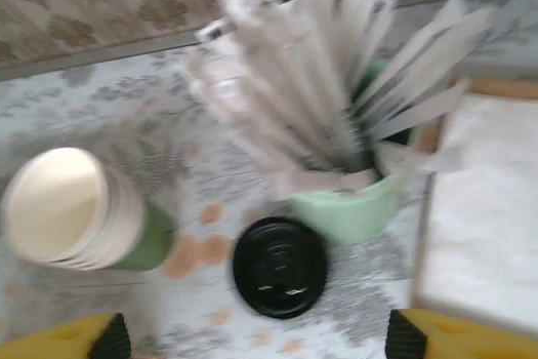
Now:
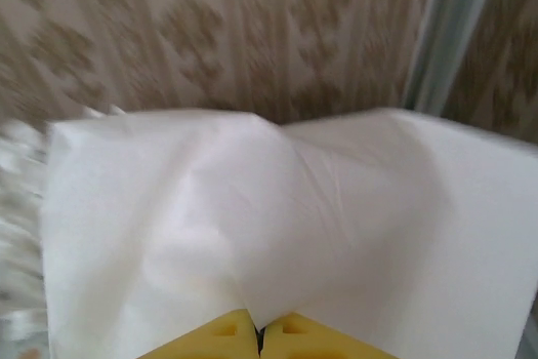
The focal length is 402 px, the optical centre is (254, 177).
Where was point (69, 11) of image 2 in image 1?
out of view
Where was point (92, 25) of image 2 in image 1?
out of view
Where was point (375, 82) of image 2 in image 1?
out of view
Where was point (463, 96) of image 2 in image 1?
out of view
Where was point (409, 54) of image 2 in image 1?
out of view
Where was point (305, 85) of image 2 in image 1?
out of view
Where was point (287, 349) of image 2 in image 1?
on the gripper
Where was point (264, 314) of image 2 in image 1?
moved
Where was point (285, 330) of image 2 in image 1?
on the gripper
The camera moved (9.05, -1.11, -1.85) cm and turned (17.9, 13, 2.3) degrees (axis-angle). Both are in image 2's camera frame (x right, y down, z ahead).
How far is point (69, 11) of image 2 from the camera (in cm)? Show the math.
In image 1: out of view, so can't triangulate
Estimated depth ≈ 39.8 cm
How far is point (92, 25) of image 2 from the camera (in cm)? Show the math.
In image 1: out of view, so can't triangulate
Estimated depth ≈ 41.3 cm
